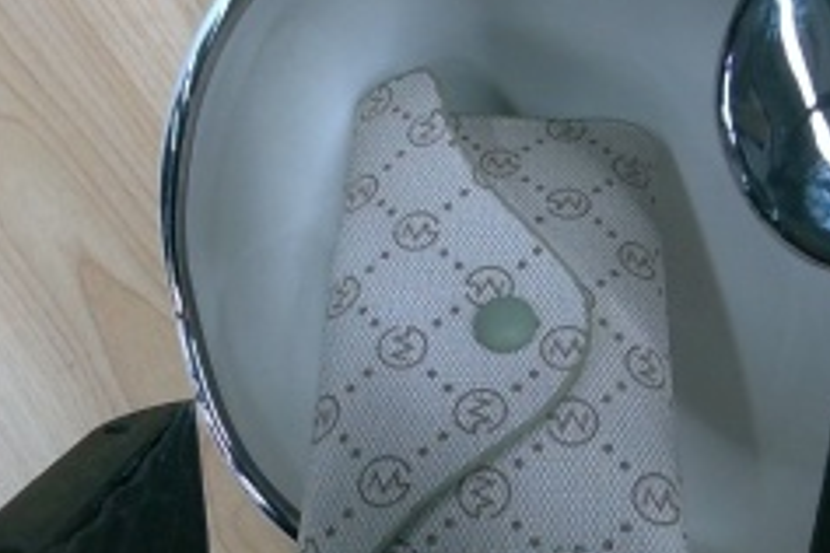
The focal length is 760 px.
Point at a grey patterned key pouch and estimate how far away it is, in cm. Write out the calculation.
Position in the image: (492, 505)
Edge pixels: (319, 398), (670, 441)
Size in the image = √((670 − 319)² + (441 − 398)²) = 354 px
Real size ≈ 5.7 cm
Depth = focal length × real size ÷ size in the image = 760 × 5.7 ÷ 354 = 12.2 cm
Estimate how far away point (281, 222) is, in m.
0.147
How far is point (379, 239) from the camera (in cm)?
13.0
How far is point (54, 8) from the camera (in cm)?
19.0
